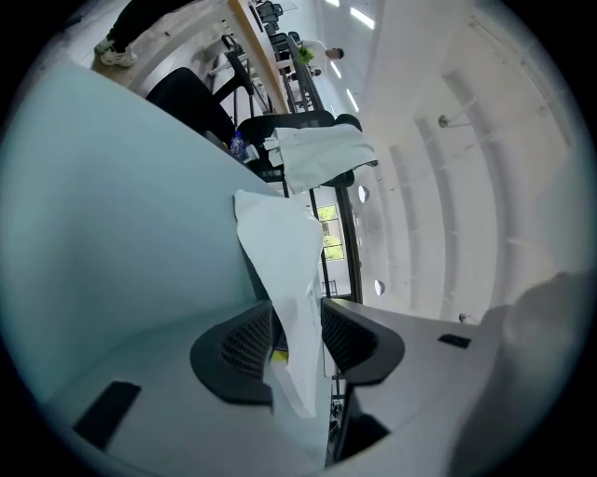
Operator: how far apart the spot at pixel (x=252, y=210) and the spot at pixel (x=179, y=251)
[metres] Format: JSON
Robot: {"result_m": 0.084}
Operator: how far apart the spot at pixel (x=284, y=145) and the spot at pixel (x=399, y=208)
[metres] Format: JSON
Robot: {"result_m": 5.099}
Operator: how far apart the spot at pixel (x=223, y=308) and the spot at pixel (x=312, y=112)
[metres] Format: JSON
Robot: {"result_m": 0.968}
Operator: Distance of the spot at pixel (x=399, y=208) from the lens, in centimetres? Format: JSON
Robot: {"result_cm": 417.5}
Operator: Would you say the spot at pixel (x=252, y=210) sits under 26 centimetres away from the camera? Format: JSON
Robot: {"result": true}
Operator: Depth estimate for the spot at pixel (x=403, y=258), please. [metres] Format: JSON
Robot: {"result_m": 4.341}
